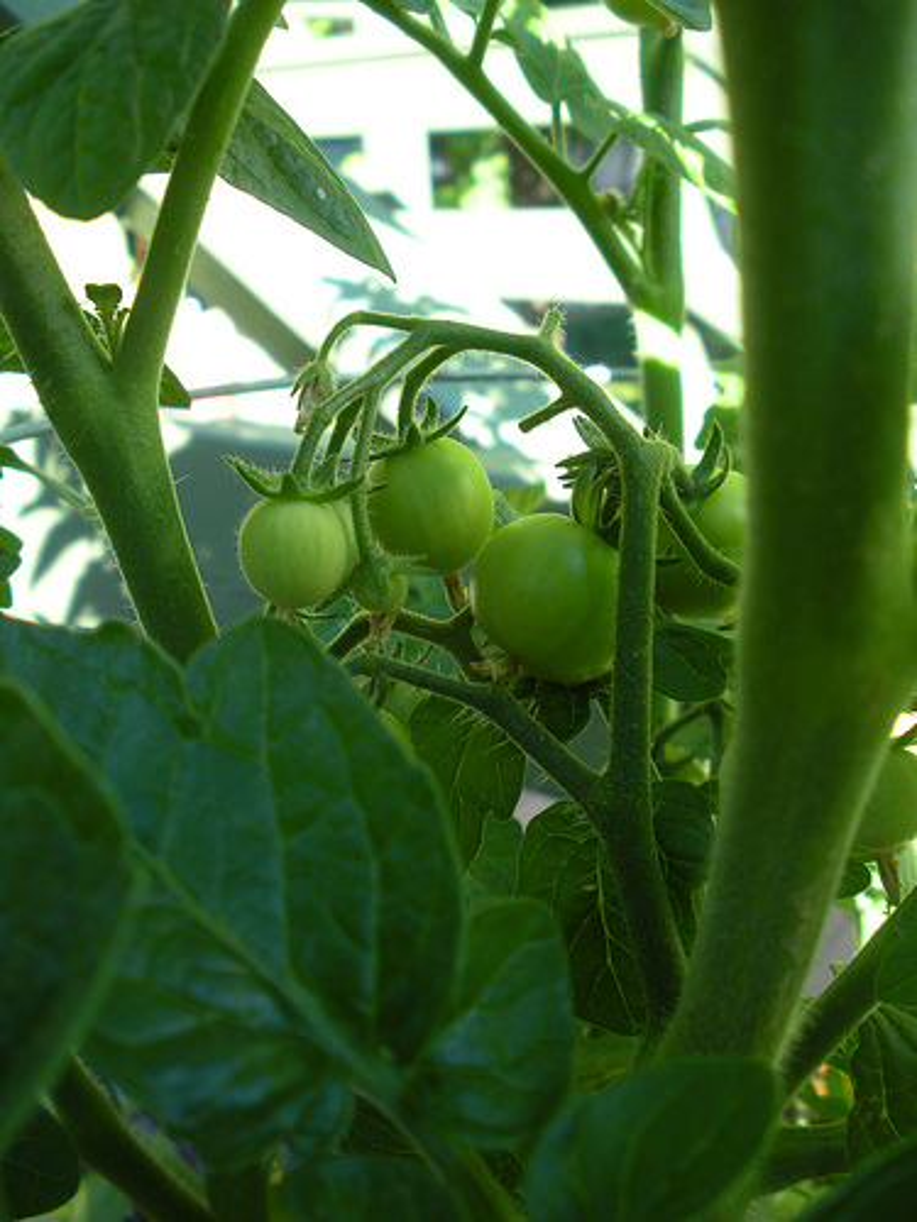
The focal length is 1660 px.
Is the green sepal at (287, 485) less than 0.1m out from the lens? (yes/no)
no
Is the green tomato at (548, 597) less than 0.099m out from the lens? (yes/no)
no
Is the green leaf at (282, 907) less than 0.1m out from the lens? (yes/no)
no
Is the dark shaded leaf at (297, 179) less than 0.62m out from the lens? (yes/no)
yes
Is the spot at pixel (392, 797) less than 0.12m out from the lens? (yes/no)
no
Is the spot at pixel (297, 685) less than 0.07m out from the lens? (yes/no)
no
